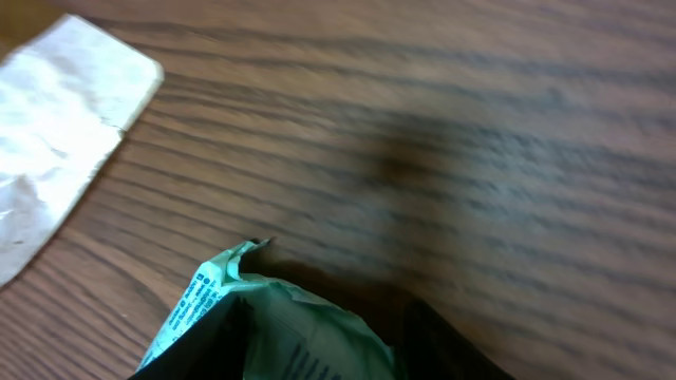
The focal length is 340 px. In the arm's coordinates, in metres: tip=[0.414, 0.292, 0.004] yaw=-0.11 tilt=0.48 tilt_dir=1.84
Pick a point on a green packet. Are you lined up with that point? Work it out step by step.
Green packet: pixel (311, 337)
Where the gripper would land: (334, 314)
Error right in the image ~ -0.004 m
Error up in the image ~ -0.001 m
Image right, in the arm's axes = (cos(yaw), sin(yaw)) = (cos(-0.11), sin(-0.11)) = (0.994, -0.110)
Image up, in the arm's axes = (-sin(yaw), cos(yaw)) = (0.110, 0.994)
Move = error right * image right + error up * image up = -0.004 * (0.994, -0.110) + (-0.001) * (0.110, 0.994) = (-0.004, -0.001) m
New position = tip + move = (0.414, 0.292) + (-0.004, -0.001) = (0.410, 0.291) m
Distance to move = sqrt((-0.004)**2 + (-0.001)**2) = 0.004 m
Lined up (within 0.02 m)? 0.004 < 0.02, so yes
